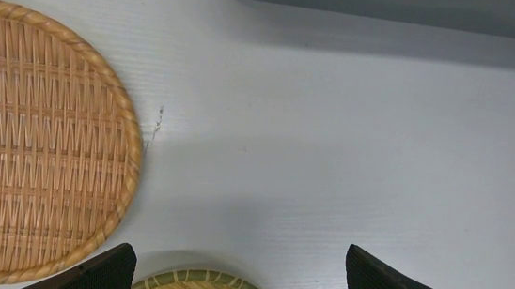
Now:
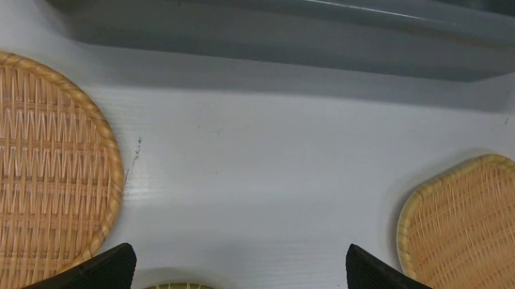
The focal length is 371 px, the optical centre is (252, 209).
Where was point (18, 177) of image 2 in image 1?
[28, 148]
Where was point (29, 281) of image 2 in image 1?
[41, 260]
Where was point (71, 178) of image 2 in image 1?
[85, 152]
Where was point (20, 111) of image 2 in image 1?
[29, 73]
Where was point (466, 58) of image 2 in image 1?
out of view
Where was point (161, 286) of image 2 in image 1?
[178, 272]
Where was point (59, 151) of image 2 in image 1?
[72, 121]
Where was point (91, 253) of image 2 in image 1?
[105, 235]
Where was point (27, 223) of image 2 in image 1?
[39, 199]
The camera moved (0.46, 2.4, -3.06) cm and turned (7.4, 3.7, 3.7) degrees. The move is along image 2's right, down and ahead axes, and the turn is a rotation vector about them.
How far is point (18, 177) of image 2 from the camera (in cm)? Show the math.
Match in image 1: (28, 148)
Lens distortion: small
Without the rotation = (28, 148) rotated by (-7.4, -3.7, -3.7) degrees = (-6, 211)
Parallax in y = 211 - 177 = 34 px
Pixels from centre = 211 - 209 = 2 px
Depth = (focal length * move down - pixels from centre * move ahead) / parallax = (371 * 2.4 - 2 * (-3.06)) / 34 = (890.4 - (-6.12)) / 34 = 896.52 / 34 = 26.4 cm
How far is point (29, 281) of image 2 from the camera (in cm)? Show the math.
Match in image 1: (41, 260)
Lens distortion: small
Without the rotation = (41, 260) rotated by (-7.4, -3.7, -3.7) degrees = (7, 329)
Parallax in y = 329 - 281 = 48 px
Pixels from centre = 329 - 209 = 120 px
Depth = (focal length * move down - pixels from centre * move ahead) / parallax = (371 * 2.4 - 120 * (-3.06)) / 48 = (890.4 - (-367.2)) / 48 = 1257.6 / 48 = 26.2 cm
